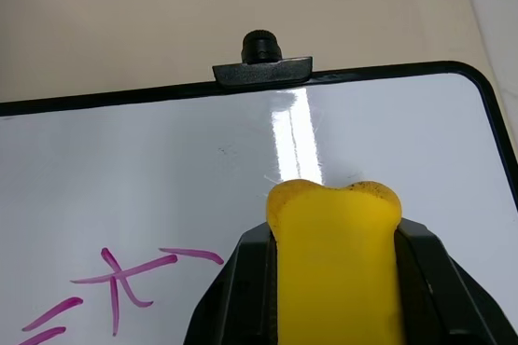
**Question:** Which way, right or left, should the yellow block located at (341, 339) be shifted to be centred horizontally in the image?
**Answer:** Left.

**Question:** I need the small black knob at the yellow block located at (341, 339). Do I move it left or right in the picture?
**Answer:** Right.

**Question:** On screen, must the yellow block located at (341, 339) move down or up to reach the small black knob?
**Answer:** Up.

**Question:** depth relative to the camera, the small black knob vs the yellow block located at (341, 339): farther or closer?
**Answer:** Farther.

